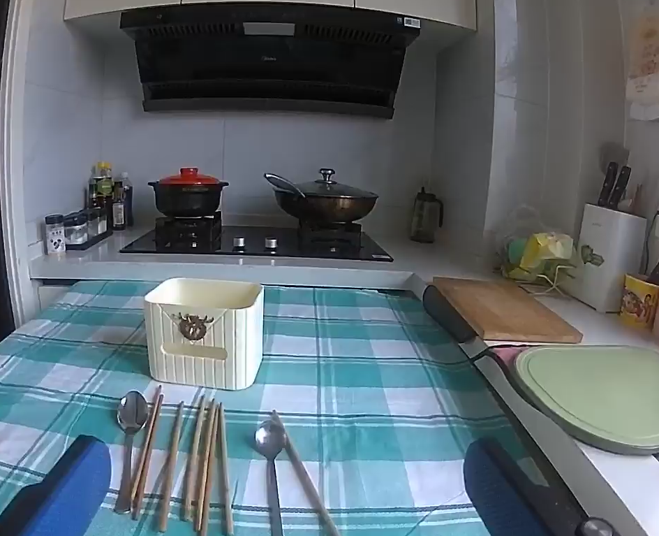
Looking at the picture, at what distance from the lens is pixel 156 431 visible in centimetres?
46.6

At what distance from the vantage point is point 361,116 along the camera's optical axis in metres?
1.527

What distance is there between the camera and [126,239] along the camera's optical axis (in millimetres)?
1233

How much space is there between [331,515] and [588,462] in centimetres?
28.3

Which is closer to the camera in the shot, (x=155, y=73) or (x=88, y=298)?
(x=88, y=298)

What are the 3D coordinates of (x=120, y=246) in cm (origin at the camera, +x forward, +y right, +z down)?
(114.3, -60.3, -7.3)

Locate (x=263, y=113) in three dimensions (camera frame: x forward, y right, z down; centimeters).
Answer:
(148.9, -22.9, -56.8)

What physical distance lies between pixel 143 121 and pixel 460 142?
3.686 ft

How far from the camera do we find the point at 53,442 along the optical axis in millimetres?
407

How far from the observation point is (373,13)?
110.2 centimetres

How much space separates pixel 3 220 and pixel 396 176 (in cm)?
131.6

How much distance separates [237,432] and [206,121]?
50.26 inches

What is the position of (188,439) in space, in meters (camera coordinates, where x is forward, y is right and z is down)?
(0.461, -0.166, 0.203)

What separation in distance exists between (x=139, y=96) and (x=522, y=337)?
1.477m

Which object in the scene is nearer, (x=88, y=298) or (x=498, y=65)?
(x=88, y=298)

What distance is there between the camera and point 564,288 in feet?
3.245

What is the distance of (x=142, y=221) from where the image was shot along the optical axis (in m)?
1.515

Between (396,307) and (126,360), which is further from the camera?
(396,307)

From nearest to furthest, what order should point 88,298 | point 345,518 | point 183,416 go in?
point 345,518
point 183,416
point 88,298

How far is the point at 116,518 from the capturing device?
0.321 metres

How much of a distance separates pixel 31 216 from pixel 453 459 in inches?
44.80

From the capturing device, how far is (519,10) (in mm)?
1009

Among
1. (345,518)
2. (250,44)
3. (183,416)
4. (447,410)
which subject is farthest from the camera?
(250,44)
